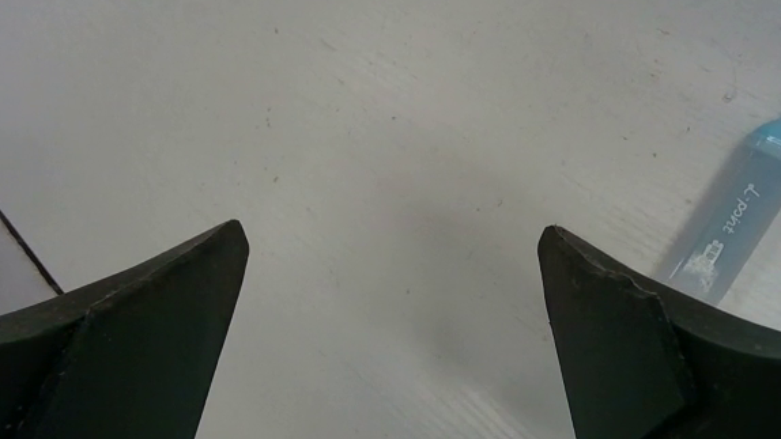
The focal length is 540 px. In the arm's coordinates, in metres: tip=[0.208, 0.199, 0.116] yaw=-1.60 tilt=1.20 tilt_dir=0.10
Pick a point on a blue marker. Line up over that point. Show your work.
Blue marker: at (777, 150)
Spot straight below the gripper: (471, 275)
Offset right in the picture ≈ 0.124 m
Offset up in the picture ≈ 0.043 m
Picture right, in the arm's axes = (cos(yaw), sin(yaw)) = (cos(-1.60), sin(-1.60)) = (-0.029, -1.000)
Picture up, in the arm's axes = (-sin(yaw), cos(yaw)) = (1.000, -0.029)
Move = offset right · picture right + offset up · picture up = 0.124 · (-0.029, -1.000) + 0.043 · (1.000, -0.029) = (0.039, -0.125) m
Target = tip + move = (0.208, 0.199) + (0.039, -0.125) = (0.247, 0.074) m
Distance to move = √(0.039² + (-0.125)²) = 0.131 m
Lined up before the move (within 0.02 m)? 0.131 ≥ 0.02, so no
